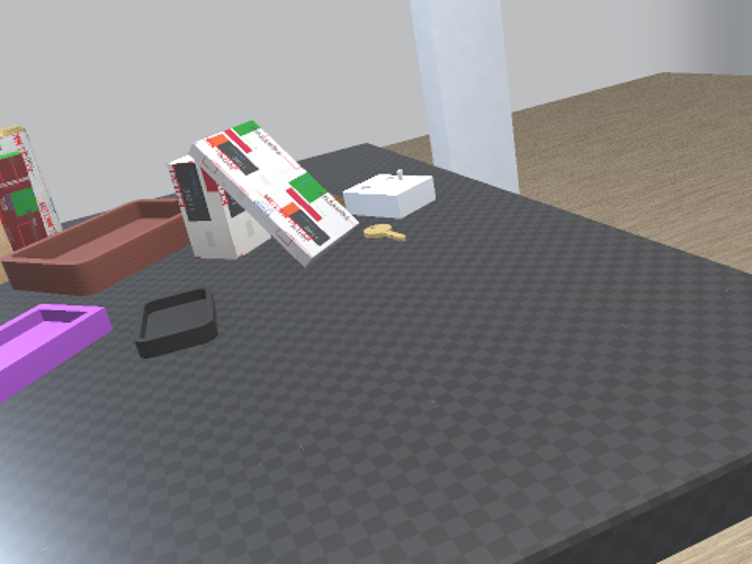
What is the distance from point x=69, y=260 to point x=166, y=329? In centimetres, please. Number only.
16
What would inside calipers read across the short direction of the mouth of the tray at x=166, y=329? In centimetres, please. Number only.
4
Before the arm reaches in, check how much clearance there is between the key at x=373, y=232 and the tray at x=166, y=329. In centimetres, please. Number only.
14
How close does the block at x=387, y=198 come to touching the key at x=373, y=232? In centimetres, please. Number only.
2
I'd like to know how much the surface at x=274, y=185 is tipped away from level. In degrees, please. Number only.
48
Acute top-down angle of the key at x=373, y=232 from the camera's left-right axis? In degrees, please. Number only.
39
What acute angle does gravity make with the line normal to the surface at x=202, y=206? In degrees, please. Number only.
90
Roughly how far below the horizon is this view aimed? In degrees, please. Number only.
23
